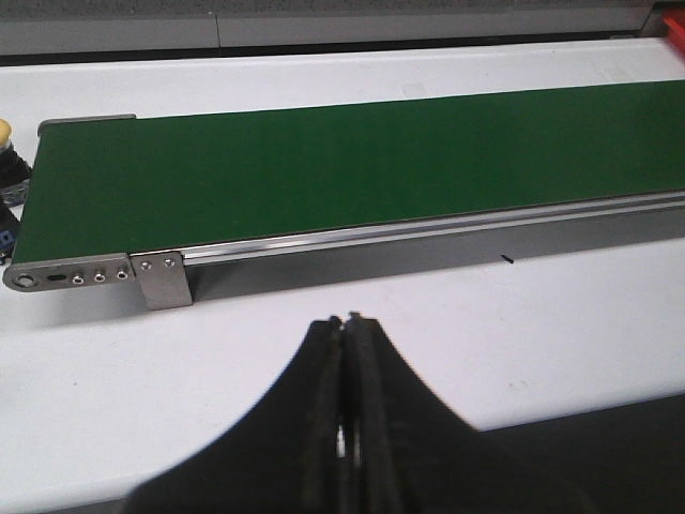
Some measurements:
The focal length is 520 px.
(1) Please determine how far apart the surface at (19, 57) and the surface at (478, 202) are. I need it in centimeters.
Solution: 54.5
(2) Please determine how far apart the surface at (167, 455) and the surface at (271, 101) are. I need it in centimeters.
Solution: 39.0
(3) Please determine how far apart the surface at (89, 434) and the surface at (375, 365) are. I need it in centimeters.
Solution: 33.1
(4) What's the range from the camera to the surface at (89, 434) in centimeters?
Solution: 35.4
